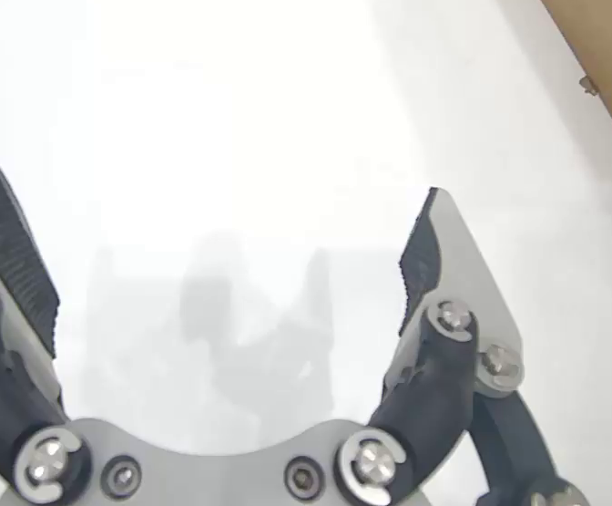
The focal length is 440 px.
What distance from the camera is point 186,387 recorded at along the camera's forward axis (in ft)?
0.717

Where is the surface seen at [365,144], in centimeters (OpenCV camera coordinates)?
(3.5, -6.2, 25.6)

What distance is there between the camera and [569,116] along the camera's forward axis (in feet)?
0.874

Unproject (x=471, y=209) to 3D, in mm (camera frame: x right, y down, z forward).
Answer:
(86, -24, 249)

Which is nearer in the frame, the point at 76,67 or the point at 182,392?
the point at 182,392

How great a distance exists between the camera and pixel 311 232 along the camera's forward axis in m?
0.242

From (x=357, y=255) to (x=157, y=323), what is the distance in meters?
0.110

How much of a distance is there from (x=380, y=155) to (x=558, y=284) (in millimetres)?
106

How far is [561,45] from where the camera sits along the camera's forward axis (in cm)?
27.9

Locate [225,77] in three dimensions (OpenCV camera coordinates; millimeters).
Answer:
(-49, -112, 263)

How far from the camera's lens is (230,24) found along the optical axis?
0.274 metres

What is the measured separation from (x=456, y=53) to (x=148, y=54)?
7.80 inches

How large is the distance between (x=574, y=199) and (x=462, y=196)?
5.7 cm

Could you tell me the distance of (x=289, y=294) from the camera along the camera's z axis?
23.3cm

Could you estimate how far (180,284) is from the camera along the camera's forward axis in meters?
0.230

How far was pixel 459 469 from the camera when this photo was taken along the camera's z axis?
22.4cm

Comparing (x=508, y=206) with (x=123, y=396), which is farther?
(x=508, y=206)

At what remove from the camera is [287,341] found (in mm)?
228

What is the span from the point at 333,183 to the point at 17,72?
0.759 feet

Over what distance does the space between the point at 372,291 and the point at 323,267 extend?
2.6cm
